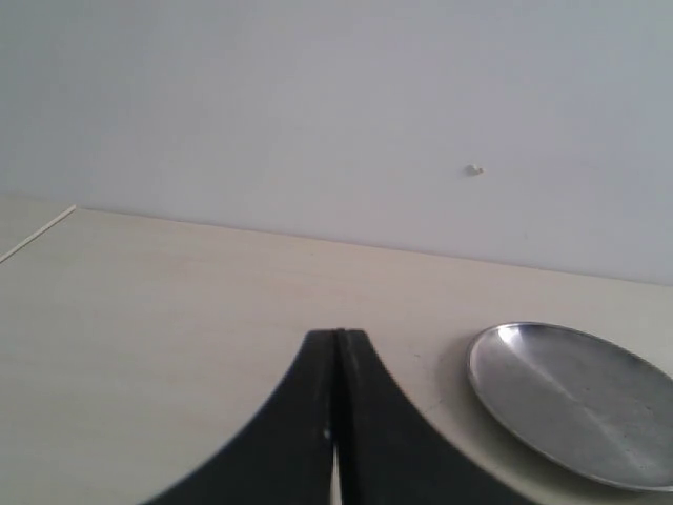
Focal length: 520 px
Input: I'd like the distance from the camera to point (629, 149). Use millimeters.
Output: Roughly 640 millimeters.
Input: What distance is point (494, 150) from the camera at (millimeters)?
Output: Approximately 650 millimeters.
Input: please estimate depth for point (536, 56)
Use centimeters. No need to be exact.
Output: Around 60 centimeters.
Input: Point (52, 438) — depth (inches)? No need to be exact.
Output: 14 inches or so.
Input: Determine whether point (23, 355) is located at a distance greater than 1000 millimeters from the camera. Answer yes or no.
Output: No.
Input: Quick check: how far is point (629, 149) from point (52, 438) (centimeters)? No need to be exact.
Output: Roughly 67 centimeters in a straight line.
